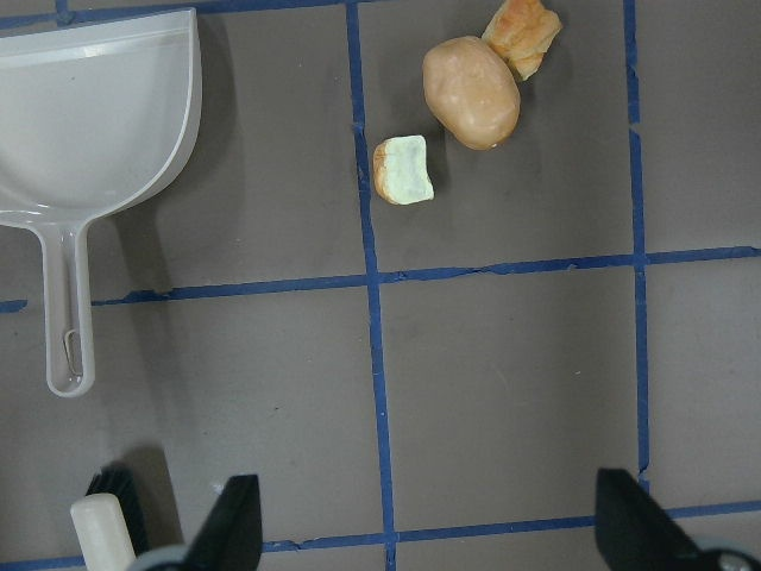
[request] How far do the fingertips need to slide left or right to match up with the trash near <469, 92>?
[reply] Best guess: 2.0 inches right.
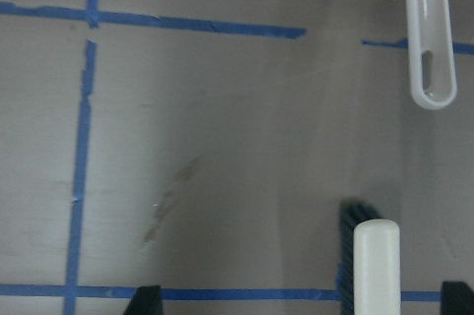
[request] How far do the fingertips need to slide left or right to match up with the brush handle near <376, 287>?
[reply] Best guess: 3.1 inches right.
